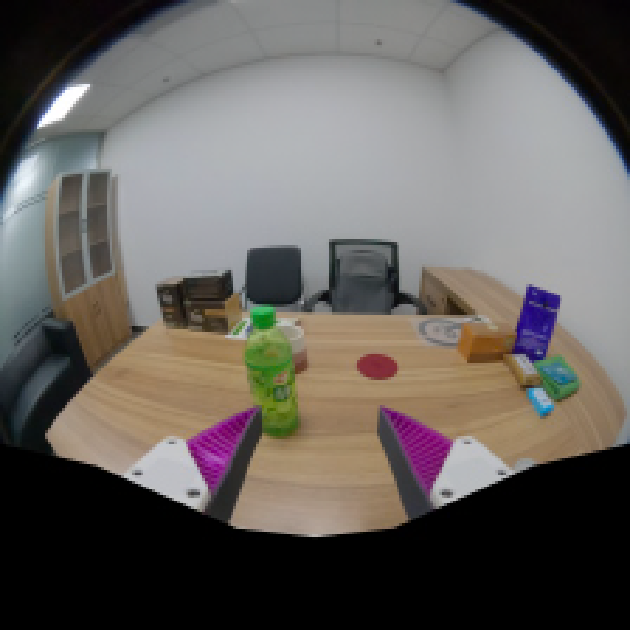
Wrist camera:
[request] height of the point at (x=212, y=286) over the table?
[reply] 13.8 cm
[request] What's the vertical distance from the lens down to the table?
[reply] 30.6 cm
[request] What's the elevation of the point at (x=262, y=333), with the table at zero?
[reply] 17.4 cm
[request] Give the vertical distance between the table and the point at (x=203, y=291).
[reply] 12.5 cm
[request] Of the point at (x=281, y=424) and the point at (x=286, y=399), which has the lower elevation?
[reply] the point at (x=281, y=424)
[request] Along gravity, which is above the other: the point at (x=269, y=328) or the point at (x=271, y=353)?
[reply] the point at (x=269, y=328)
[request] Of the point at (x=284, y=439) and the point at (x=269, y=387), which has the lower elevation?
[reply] the point at (x=284, y=439)
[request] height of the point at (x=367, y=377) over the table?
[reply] 0.0 cm
